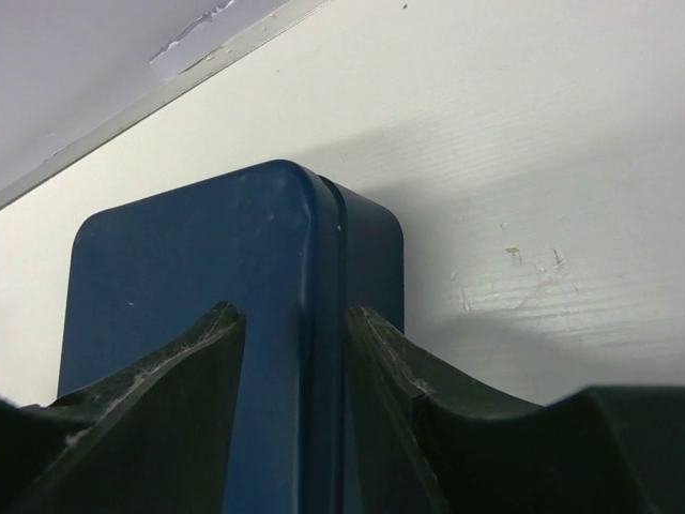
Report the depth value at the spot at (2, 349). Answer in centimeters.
roughly 43.3 cm
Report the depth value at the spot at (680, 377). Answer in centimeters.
roughly 16.0 cm
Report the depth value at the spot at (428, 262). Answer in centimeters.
roughly 21.3 cm
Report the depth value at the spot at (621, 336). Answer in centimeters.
roughly 17.0 cm
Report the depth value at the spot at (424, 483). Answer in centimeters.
roughly 6.2 cm
